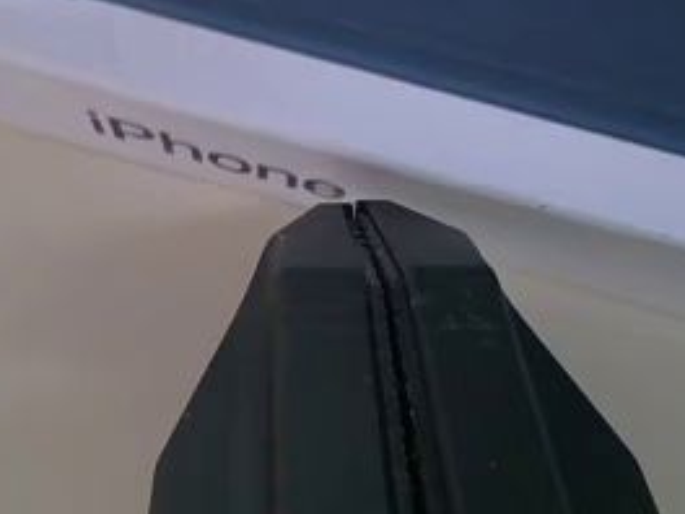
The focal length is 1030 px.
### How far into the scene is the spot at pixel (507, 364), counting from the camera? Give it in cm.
I'd estimate 6.9 centimeters.

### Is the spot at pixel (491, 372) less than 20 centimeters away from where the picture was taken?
yes

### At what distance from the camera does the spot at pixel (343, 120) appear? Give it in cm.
Around 8.9 centimeters.

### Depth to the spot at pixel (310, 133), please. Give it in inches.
It's roughly 3.5 inches from the lens.

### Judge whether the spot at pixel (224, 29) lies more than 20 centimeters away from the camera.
no

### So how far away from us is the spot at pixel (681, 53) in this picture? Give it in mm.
Close to 93 millimeters.

